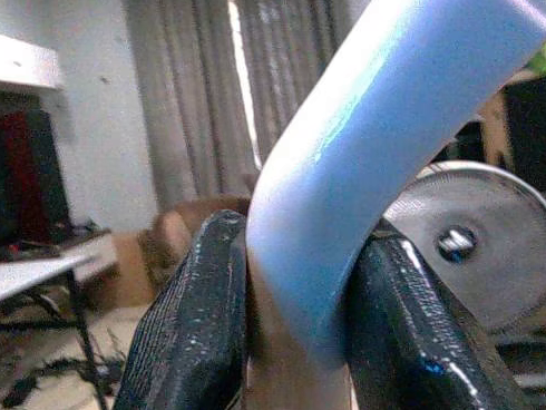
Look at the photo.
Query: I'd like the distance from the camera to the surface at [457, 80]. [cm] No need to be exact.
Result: 7 centimetres
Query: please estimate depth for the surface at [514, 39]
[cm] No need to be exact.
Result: 7 centimetres
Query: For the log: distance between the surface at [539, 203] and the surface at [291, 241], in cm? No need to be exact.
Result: 100 centimetres
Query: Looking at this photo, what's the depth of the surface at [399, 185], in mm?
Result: 76 millimetres
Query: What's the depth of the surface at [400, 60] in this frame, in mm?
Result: 69 millimetres
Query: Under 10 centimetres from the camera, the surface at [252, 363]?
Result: yes
